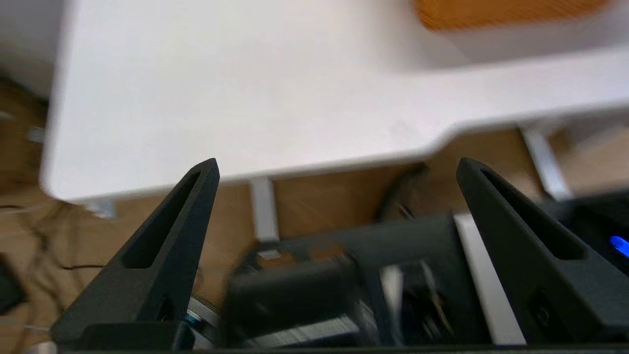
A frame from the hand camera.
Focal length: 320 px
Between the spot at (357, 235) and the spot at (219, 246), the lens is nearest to the spot at (357, 235).
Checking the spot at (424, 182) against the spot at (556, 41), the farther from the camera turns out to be the spot at (424, 182).
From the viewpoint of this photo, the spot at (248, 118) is 34.6 centimeters away.
